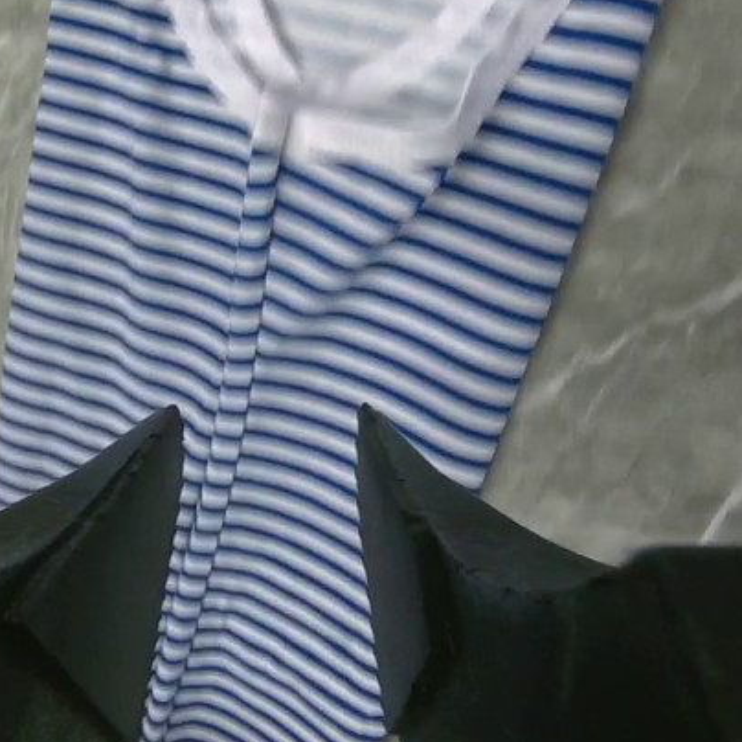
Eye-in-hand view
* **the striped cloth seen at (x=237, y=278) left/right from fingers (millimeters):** left 15
